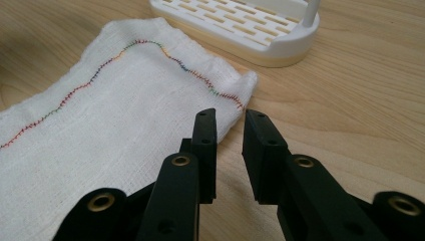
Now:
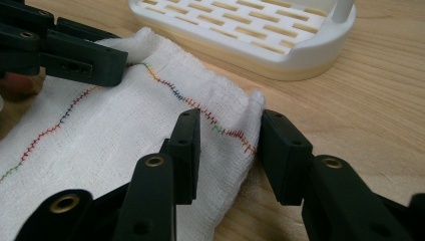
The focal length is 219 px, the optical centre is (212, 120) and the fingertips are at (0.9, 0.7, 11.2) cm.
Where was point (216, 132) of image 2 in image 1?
[212, 93]
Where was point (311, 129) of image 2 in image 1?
[282, 100]
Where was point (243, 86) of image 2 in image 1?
[236, 68]
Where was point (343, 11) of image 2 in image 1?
[309, 19]
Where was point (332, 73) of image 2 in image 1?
[301, 65]
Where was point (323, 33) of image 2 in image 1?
[295, 33]
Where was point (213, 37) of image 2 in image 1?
[215, 30]
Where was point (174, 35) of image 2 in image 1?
[184, 27]
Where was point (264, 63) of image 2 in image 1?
[252, 52]
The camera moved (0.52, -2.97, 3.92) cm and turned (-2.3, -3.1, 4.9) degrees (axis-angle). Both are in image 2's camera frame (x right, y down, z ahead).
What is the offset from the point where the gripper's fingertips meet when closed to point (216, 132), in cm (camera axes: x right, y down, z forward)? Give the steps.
Match in image 1: (212, 93)
Lens distortion: small
Without the rotation = (212, 93) rotated by (2.3, 3.1, -4.9) degrees = (221, 84)
Shift in y = 84 − 132 = -48 px
Pixels from centre = 84 − 120 = -36 px
Depth = (focal length × move down − pixels from centre × move ahead) ÷ shift = (219 × (-2.97) − (-36) × 3.92) ÷ (-48) = (-650.43 − (-141.12)) ÷ (-48) = -509.31 ÷ (-48) = 10.6 cm
Right of the camera = (x − centre x) × depth ÷ focal length = (216 − 212) × 10.6 ÷ 219 = 0.2 cm
Down from the camera = (y − centre y) × depth ÷ focal length = (132 − 120) × 10.6 ÷ 219 = 0.6 cm
Offset = (right, down, depth) − fingertips = (0.2, 0.6, 10.6) − (0.9, 0.7, 11.2) = (-0.7, -0.1, -0.6) cm
Between the fingers? yes
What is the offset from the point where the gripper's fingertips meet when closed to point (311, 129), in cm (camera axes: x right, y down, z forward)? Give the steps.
Match in image 1: (282, 100)
Lens distortion: small
Without the rotation = (282, 100) rotated by (2.3, 3.1, -4.9) degrees = (293, 84)
Shift in y = 84 − 129 = -45 px
Pixels from centre = 84 − 120 = -36 px
Depth = (focal length × move down − pixels from centre × move ahead) ÷ shift = (219 × (-2.97) − (-36) × 3.92) ÷ (-45) = (-650.43 − (-141.12)) ÷ (-45) = -509.31 ÷ (-45) = 11.3 cm
Right of the camera = (x − centre x) × depth ÷ focal length = (311 − 212) × 11.3 ÷ 219 = 5.1 cm
Down from the camera = (y − centre y) × depth ÷ focal length = (129 − 120) × 11.3 ÷ 219 = 0.5 cm
Offset = (right, down, depth) − fingertips = (5.1, 0.5, 11.3) − (0.9, 0.7, 11.2) = (4.2, -0.2, 0.1) cm
Between the fingers? maybe
